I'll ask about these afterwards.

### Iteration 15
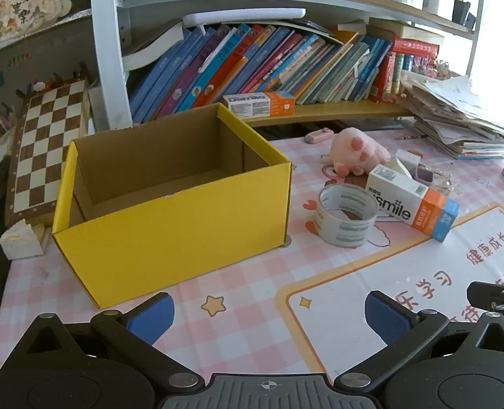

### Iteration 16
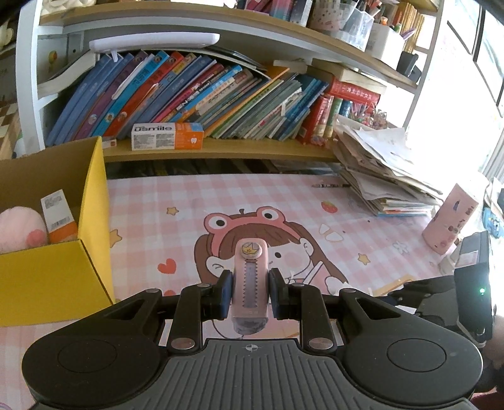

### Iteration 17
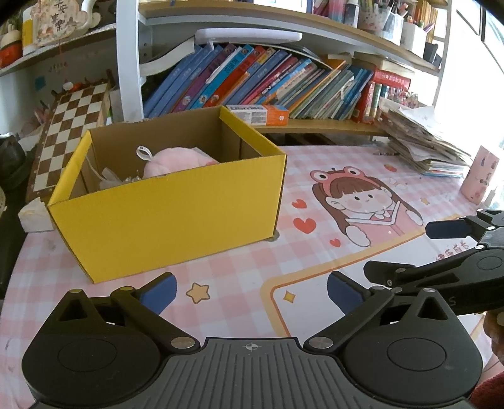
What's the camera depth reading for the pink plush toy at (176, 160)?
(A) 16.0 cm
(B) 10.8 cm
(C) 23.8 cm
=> (C)
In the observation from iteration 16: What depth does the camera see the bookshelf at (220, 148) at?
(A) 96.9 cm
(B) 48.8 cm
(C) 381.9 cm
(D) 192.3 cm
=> (B)
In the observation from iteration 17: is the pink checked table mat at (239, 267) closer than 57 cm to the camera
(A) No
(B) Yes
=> (B)
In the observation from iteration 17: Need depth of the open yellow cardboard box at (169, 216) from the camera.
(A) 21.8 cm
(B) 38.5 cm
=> (A)
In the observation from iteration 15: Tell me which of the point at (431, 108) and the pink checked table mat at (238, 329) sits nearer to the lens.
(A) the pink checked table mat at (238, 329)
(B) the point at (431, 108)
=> (A)
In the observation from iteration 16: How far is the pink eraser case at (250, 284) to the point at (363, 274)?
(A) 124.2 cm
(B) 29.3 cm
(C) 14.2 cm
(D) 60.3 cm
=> (B)
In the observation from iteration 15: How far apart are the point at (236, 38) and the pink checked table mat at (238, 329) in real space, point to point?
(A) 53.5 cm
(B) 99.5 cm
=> (A)
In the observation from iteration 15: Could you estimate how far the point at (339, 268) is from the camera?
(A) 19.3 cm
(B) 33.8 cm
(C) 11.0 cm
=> (B)
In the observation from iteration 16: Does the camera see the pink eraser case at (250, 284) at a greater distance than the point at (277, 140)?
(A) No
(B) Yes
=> (A)
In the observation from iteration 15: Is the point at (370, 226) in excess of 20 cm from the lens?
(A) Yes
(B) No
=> (A)
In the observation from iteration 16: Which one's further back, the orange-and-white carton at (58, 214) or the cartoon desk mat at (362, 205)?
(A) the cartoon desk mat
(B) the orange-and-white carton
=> (A)
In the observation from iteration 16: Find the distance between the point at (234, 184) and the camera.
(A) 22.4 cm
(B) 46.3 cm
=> (B)
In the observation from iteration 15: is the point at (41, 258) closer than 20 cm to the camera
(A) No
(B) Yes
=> (A)
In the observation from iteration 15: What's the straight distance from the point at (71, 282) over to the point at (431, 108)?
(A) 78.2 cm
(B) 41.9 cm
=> (A)
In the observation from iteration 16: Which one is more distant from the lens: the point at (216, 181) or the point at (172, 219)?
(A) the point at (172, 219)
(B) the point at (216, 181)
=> (B)
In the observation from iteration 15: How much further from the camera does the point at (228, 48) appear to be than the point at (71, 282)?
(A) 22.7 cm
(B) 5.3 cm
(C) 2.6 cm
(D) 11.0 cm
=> (A)
